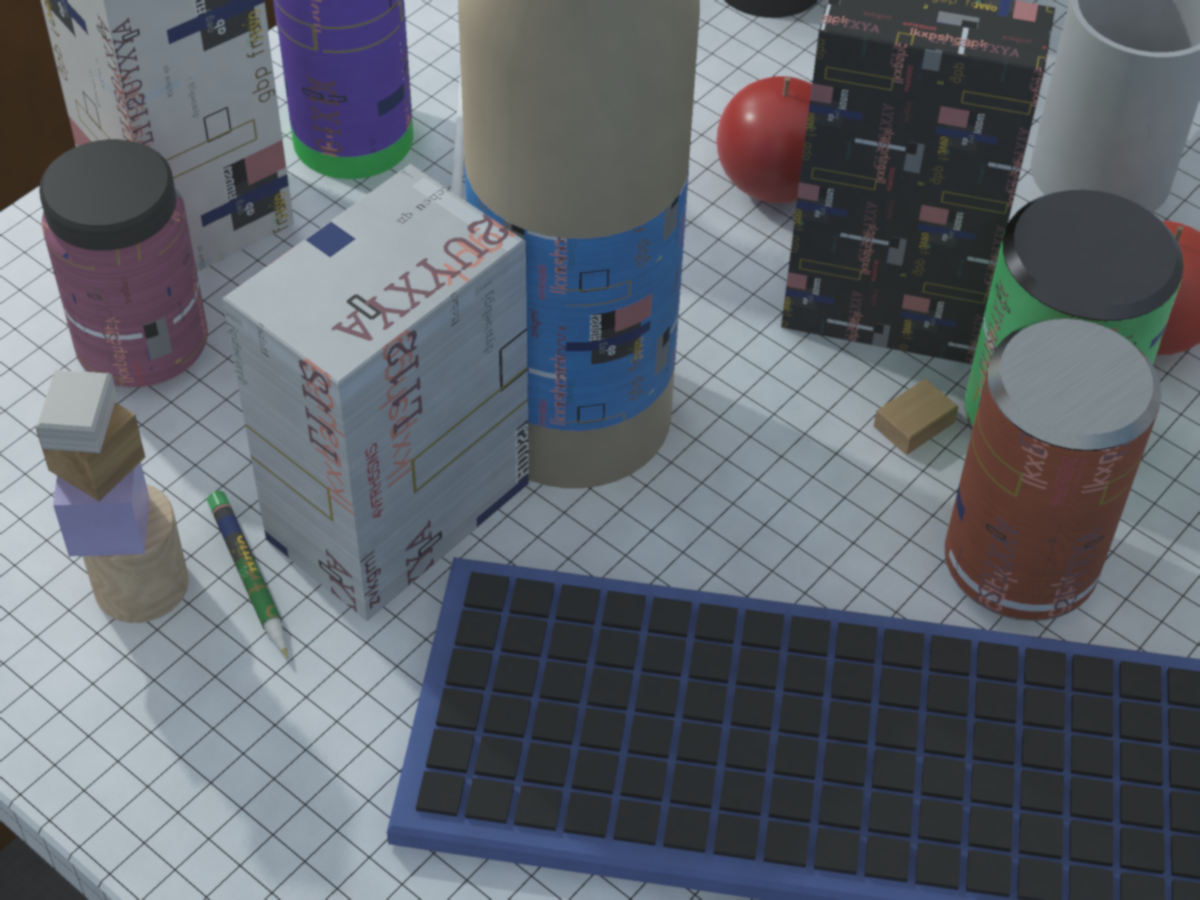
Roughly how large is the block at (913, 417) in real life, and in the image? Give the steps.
True size: about 3.3 cm
Edge pixels: (885, 436), (946, 396)
Size in pixels = sqrt((946 - 885)^2 + (436 - 396)^2) = 73 px
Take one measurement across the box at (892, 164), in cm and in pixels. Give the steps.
True size: about 9.0 cm
Edge pixels: (803, 149), (1016, 186)
Size in pixels = sqrt((1016 - 803)^2 + (186 - 149)^2) = 216 px
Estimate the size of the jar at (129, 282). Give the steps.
True size: about 11.2 cm
Edge pixels: (94, 141), (155, 384)
Size in pixels = sqrt((155 - 94)^2 + (384 - 141)^2) = 251 px
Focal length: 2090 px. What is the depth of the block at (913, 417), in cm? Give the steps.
Distance = focal length * true size / size in pixels = 2090 * 3.3 / 73 = 94.5 cm
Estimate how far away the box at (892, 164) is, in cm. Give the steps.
Distance = focal length * true size / size in pixels = 2090 * 9.0 / 216 = 87.1 cm
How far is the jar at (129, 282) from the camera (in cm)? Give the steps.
Distance = focal length * true size / size in pixels = 2090 * 11.2 / 251 = 93.3 cm
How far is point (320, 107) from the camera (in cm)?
99.6
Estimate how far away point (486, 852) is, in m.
0.794
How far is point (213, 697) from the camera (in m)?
0.843
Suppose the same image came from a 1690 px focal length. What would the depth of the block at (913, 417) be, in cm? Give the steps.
Distance = focal length * true size / size in pixels = 1690 * 3.3 / 73 = 76.4 cm
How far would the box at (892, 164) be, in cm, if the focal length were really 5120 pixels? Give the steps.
Distance = focal length * true size / size in pixels = 5120 * 9.0 / 216 = 213.3 cm
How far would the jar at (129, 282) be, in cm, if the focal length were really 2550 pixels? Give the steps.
Distance = focal length * true size / size in pixels = 2550 * 11.2 / 251 = 113.8 cm
